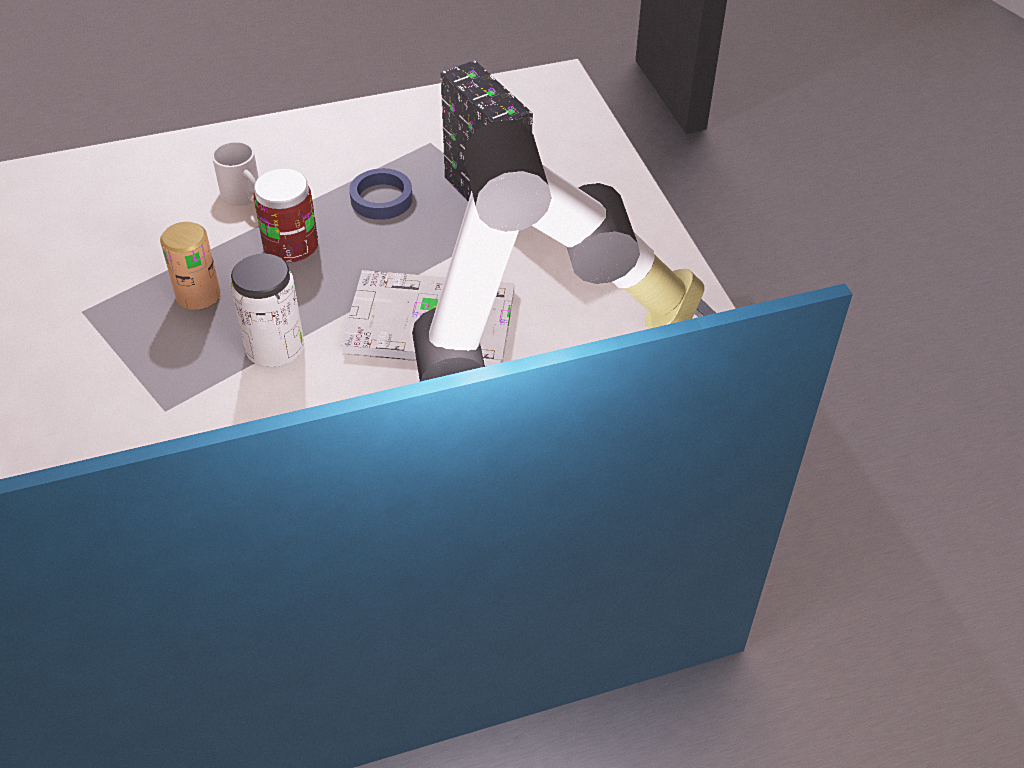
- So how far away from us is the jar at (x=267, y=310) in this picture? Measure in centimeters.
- 162 cm
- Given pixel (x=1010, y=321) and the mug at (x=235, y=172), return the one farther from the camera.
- pixel (x=1010, y=321)
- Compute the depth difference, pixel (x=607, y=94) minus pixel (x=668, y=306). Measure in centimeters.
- 178 cm
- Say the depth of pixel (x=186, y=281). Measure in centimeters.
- 174 cm
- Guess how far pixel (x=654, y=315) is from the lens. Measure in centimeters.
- 150 cm
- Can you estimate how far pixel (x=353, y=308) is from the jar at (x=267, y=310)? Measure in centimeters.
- 17 cm
